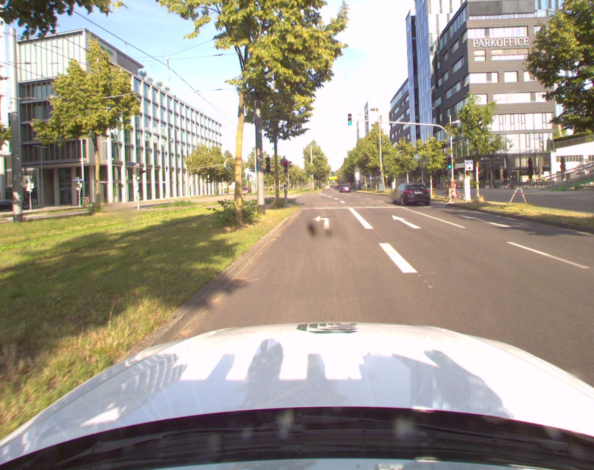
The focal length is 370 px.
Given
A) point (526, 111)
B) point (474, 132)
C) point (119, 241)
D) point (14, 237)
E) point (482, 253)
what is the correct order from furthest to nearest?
point (526, 111), point (474, 132), point (14, 237), point (119, 241), point (482, 253)

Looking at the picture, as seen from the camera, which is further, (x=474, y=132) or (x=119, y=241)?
(x=474, y=132)

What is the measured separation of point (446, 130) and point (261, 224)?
14.9 meters

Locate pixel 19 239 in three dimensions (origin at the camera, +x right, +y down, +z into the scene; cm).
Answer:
(-866, 6, 1230)

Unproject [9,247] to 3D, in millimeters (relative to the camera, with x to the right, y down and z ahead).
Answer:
(-7362, 250, 10139)

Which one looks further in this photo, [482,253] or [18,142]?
[18,142]

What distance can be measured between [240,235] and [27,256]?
463 cm

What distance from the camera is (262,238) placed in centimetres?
960

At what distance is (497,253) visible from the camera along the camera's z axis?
751 cm

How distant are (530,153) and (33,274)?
60.8 meters

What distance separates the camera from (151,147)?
79.3 m

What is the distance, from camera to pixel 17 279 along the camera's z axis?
674 cm

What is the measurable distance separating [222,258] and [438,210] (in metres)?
14.5

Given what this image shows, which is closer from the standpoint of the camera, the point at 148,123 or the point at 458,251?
the point at 458,251

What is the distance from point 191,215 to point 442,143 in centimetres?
2158

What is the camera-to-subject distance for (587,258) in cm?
682

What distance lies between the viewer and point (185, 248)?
28.3 ft

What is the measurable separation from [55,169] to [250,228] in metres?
71.7

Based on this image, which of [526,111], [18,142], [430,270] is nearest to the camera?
[430,270]

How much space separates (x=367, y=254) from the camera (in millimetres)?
7773

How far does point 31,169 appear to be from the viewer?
3116 inches

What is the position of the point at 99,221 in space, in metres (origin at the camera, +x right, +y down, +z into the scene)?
(-9.58, -0.74, 18.71)

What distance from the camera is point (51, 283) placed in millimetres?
5780
